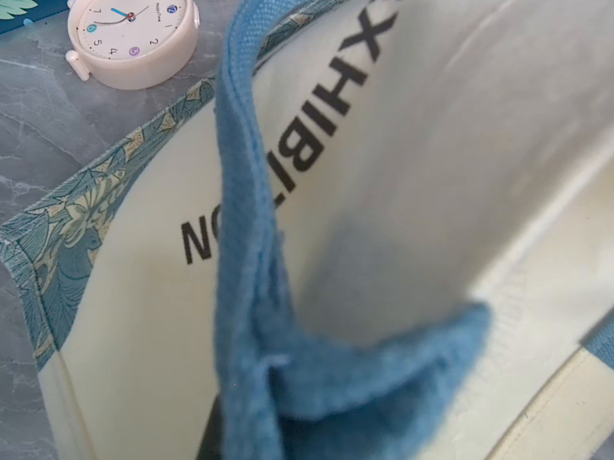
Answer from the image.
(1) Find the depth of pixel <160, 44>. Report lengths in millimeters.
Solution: approximately 346 millimeters
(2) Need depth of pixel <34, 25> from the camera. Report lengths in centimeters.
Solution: approximately 39.9 centimeters
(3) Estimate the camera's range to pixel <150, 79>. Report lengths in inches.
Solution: approximately 14.1 inches
